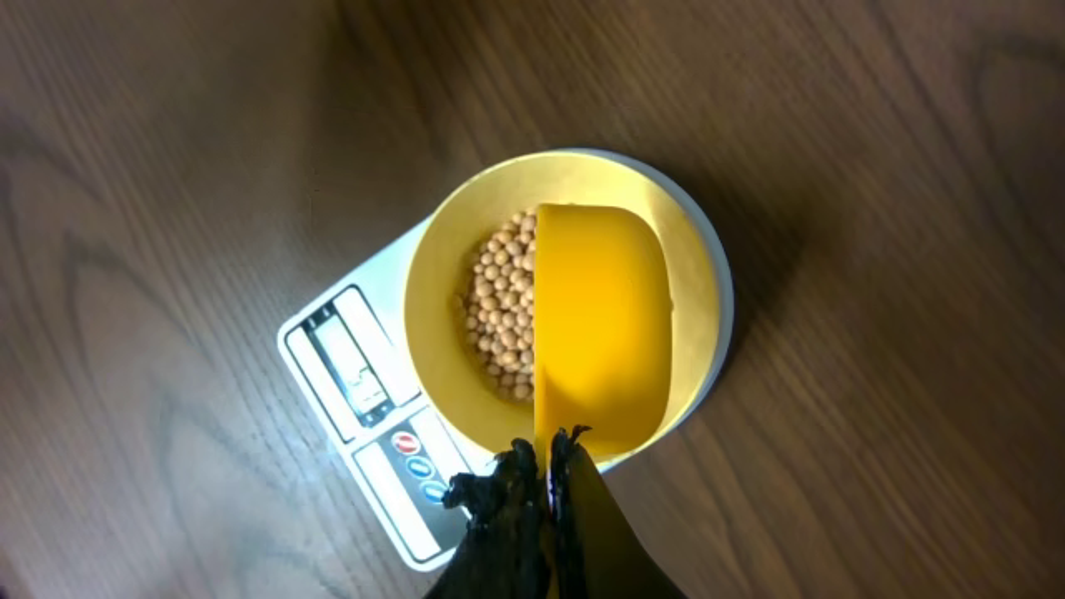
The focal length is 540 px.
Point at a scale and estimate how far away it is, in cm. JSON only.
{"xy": [341, 340], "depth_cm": 28.1}
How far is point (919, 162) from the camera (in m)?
0.26
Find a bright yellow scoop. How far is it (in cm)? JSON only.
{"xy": [604, 333], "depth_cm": 11.0}
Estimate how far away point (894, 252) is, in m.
0.26
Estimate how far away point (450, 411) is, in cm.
21.0
